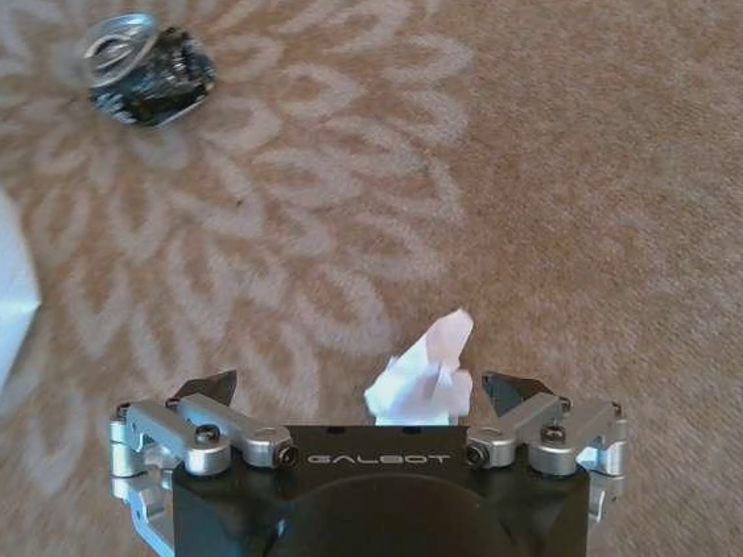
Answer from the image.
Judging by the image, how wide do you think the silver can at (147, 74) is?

Around 6.9 centimeters, I'd say.

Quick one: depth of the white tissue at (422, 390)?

Approximately 24.7 centimeters.

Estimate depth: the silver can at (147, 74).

Roughly 28.7 centimeters.

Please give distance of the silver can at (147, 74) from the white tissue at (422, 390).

Estimated: 22.6 centimeters.

